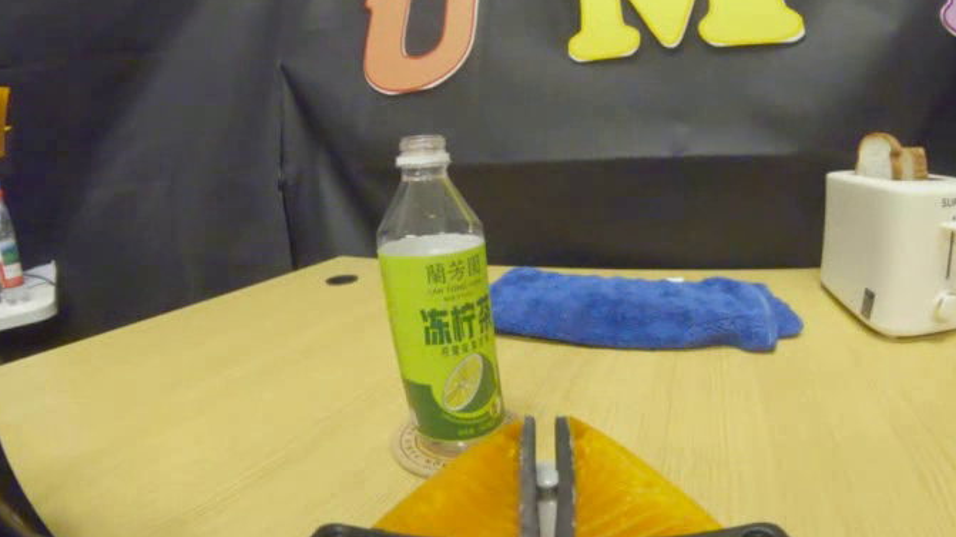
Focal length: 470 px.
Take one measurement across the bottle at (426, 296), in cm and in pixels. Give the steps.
Real size ~ 5.2 cm
Opposite edges: (387, 302), (487, 288)
Apparent size = sqrt((487 - 387)**2 + (302 - 288)**2) = 101 px
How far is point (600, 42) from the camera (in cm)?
64.8
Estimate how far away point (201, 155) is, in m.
0.84
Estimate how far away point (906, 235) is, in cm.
32.7
